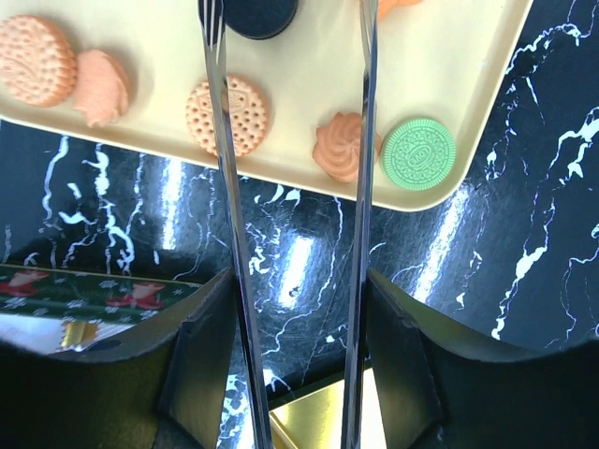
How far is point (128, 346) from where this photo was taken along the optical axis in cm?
7.3

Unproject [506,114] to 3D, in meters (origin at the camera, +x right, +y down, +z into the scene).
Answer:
(0.127, -0.071, 0.227)

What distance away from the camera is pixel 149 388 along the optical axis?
6.5 centimetres

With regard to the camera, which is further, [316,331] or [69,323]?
[316,331]

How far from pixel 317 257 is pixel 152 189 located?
0.122 meters

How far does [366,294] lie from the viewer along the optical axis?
0.136m

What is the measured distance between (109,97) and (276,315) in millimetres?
180

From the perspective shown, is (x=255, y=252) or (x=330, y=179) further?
(x=255, y=252)

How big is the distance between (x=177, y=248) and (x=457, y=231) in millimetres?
196

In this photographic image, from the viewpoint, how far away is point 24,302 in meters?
0.220

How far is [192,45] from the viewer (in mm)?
210

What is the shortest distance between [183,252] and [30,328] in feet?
0.382

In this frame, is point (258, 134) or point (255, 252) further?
point (255, 252)

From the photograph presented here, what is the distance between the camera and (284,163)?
23.3 centimetres

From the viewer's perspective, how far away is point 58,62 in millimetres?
195

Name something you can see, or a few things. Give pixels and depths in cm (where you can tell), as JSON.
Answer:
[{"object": "green cookie", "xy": [418, 154], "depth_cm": 22.4}, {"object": "yellow tray", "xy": [299, 89], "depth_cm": 21.8}, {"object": "black cookie", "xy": [264, 14]}]

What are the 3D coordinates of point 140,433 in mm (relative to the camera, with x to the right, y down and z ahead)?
(-29, 37, 65)

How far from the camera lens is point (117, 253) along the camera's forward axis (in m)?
0.259
